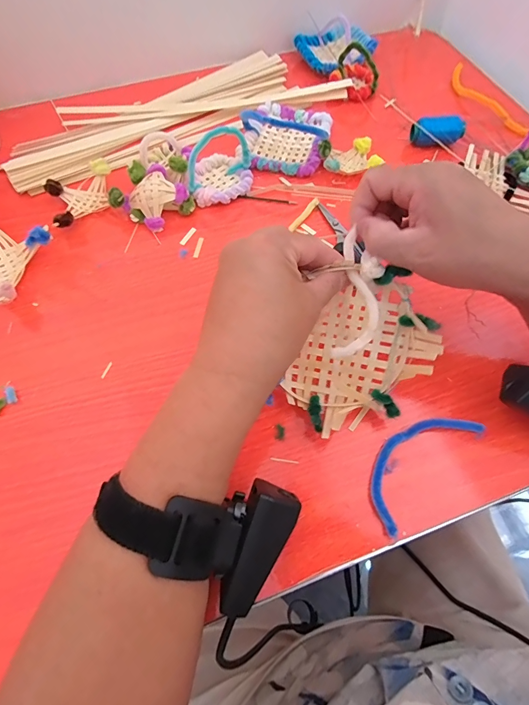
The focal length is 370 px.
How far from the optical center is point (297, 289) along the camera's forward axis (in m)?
0.21

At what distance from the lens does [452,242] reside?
21.1cm

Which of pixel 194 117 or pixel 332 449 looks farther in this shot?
pixel 194 117

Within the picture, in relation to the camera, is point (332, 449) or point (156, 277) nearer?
point (332, 449)

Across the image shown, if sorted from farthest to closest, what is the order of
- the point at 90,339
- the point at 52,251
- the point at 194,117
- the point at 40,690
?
the point at 194,117
the point at 52,251
the point at 90,339
the point at 40,690

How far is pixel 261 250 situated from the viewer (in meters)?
0.21

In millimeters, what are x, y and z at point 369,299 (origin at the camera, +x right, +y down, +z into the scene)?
(71, -36, 249)

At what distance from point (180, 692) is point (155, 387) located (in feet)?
0.61

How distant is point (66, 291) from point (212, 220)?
0.508ft

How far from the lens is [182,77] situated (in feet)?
1.61

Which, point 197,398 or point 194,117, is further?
point 194,117

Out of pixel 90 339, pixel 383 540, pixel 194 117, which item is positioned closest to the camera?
pixel 383 540

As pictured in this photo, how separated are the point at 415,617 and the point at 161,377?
38.4 centimetres

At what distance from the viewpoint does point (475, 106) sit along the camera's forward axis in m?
0.45

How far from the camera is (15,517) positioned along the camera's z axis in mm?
254

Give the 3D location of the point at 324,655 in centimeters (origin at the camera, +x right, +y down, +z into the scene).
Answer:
(5.6, 28.2, 34.2)

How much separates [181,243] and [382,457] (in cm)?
26.5

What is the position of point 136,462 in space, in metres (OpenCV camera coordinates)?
(-0.067, 0.057, 0.191)

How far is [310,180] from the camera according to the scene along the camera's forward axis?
15.73 inches

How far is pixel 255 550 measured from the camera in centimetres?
20.9

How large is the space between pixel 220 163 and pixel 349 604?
54.0 cm

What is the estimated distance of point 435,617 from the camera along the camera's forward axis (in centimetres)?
39.5

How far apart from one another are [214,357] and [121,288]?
18.8cm
